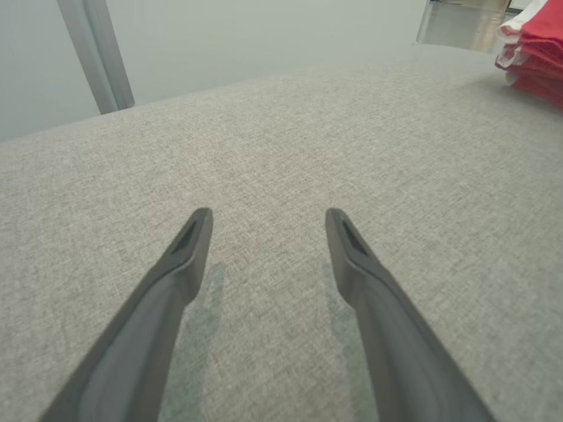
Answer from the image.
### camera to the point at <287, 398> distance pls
3.5 inches

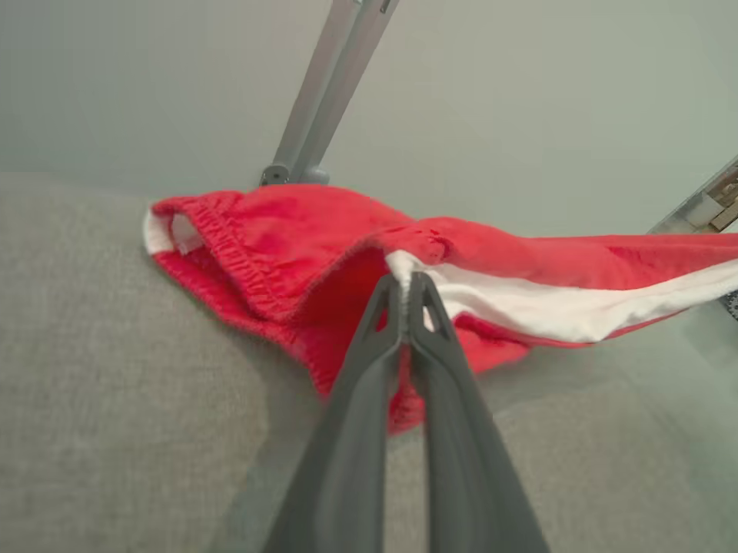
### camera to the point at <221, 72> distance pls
15.7 inches

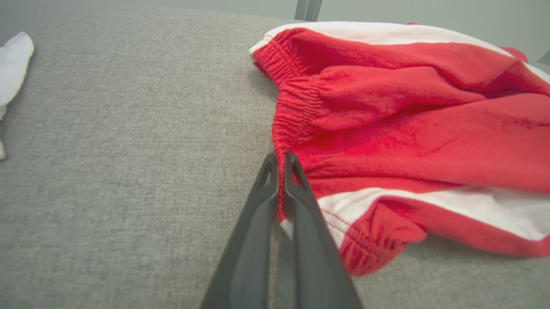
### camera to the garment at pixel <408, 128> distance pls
5.0 inches

